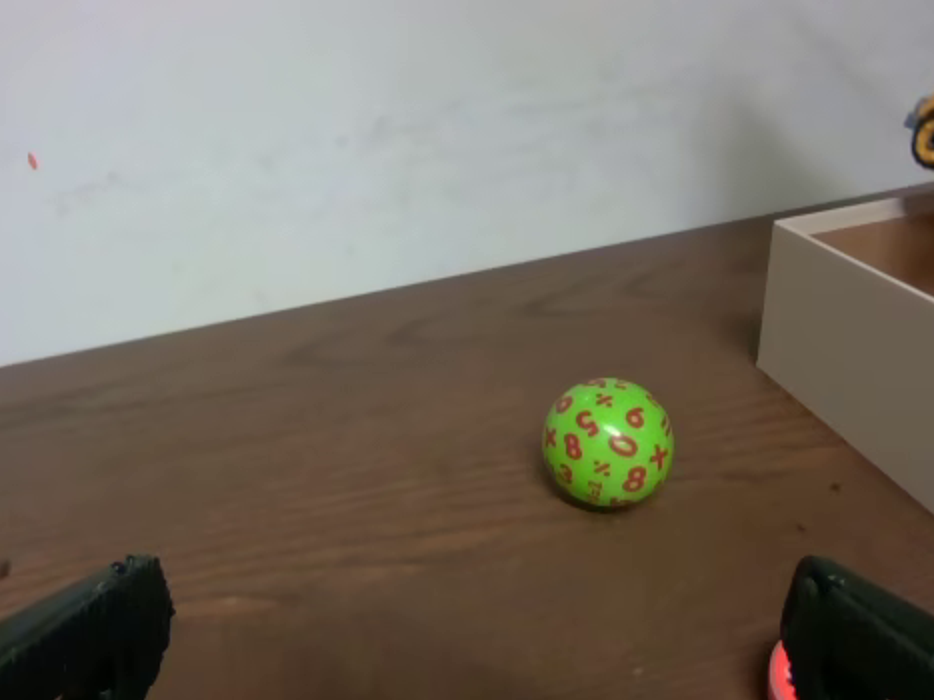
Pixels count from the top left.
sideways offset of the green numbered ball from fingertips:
6.9 centimetres to the right
